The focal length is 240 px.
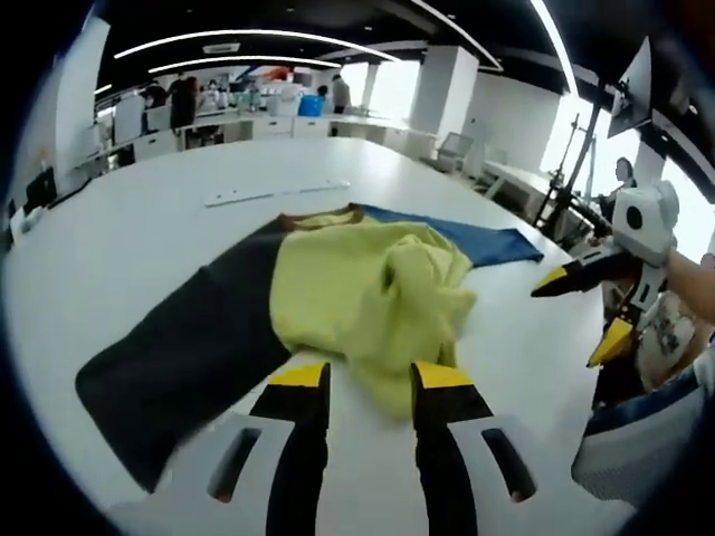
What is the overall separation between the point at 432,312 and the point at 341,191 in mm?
356

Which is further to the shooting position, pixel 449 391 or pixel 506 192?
pixel 506 192

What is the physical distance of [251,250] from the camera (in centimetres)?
25.5

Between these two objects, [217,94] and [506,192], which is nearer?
[506,192]

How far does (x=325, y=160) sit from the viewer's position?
63.0cm

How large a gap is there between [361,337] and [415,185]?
0.490 metres

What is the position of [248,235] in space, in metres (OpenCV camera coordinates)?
(-0.160, -0.040, 0.287)

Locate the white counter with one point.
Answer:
[145,246]

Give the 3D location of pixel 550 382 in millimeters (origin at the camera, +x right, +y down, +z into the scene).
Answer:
(201, 130, 180)

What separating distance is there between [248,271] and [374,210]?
240mm

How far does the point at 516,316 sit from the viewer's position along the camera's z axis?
0.259 m

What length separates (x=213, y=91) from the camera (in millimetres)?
3372

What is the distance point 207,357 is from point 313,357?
0.289ft

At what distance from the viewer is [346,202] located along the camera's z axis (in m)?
0.419

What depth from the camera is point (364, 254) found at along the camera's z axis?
0.942 feet

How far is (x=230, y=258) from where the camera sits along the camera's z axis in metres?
0.241

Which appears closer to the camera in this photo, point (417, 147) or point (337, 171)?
point (337, 171)

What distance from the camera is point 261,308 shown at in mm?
197
